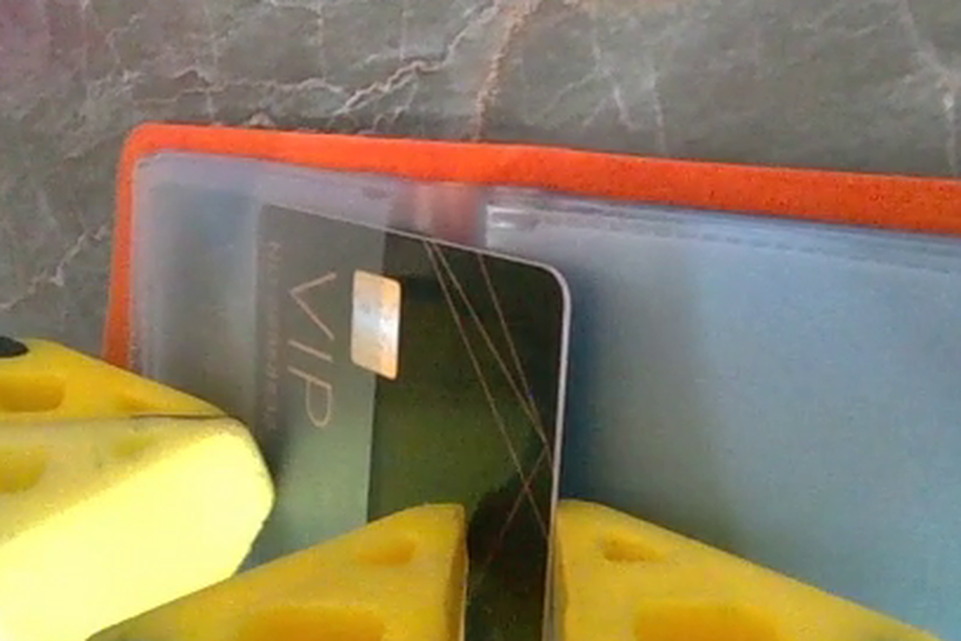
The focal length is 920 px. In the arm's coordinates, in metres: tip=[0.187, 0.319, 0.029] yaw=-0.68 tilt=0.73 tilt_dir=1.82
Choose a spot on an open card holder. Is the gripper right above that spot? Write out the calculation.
Open card holder: at (686, 168)
Going straight down, the gripper lands at: (510, 548)
Offset right in the image ≈ 0.013 m
Offset up in the image ≈ 0.039 m
Image right, in the arm's axes = (cos(yaw), sin(yaw)) = (cos(-0.68), sin(-0.68)) = (0.778, -0.629)
Image up, in the arm's axes = (-sin(yaw), cos(yaw)) = (0.629, 0.778)
Move = offset right × image right + offset up × image up = 0.013 × (0.778, -0.629) + 0.039 × (0.629, 0.778) = (0.035, 0.022) m
Target = tip + move = (0.187, 0.319) + (0.035, 0.022) = (0.222, 0.341) m
Length of the move = √(0.035² + 0.022²) = 0.041 m
Lined up (within 0.02 m)? 0.041 ≥ 0.02, so no
